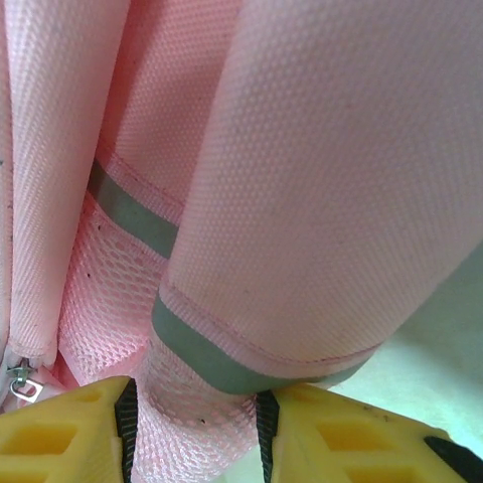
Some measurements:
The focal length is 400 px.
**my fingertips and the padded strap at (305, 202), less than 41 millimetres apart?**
no

